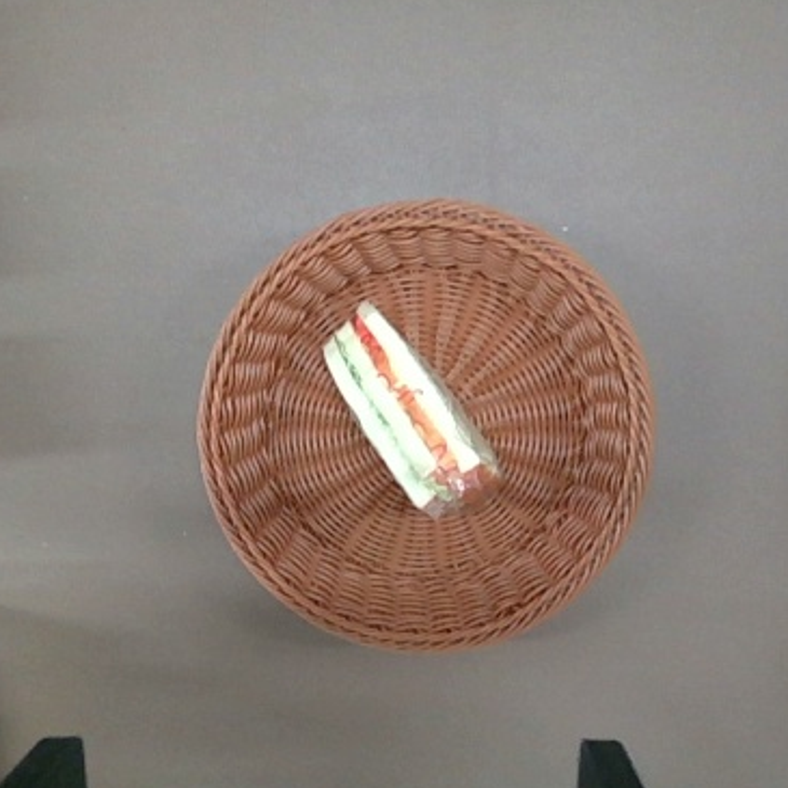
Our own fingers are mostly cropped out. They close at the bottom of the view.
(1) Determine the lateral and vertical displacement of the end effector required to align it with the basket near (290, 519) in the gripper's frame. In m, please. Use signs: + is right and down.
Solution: -0.063, 0.043
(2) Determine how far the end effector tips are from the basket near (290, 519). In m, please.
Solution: 0.434
